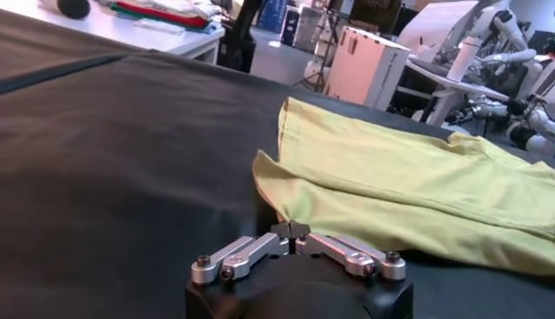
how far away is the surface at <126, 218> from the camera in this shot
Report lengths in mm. Its depth is about 216 mm.
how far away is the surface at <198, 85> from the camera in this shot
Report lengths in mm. Its depth is about 488 mm.
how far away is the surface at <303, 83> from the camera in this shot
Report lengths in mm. Its depth is about 3754 mm.
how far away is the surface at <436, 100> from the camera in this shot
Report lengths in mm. Its depth is about 2255 mm.
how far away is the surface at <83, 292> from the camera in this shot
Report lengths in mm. Its depth is about 163 mm.
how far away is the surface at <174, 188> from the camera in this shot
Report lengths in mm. Its depth is about 258 mm.
